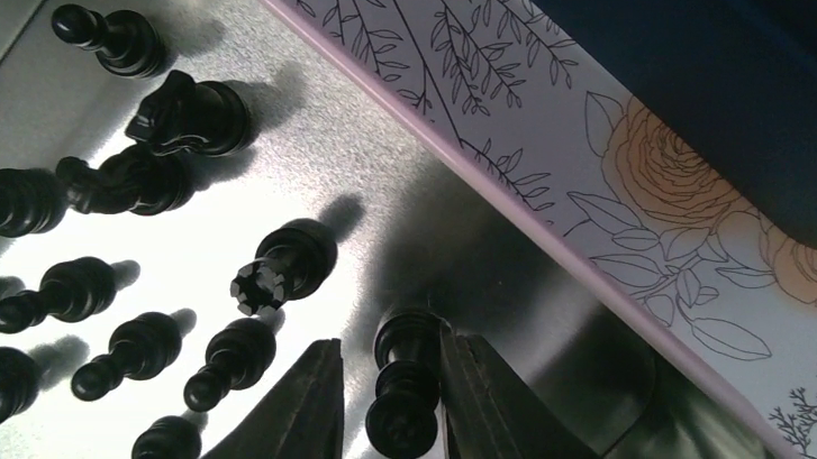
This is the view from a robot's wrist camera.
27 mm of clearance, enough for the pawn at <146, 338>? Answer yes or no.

yes

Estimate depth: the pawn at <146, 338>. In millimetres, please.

119

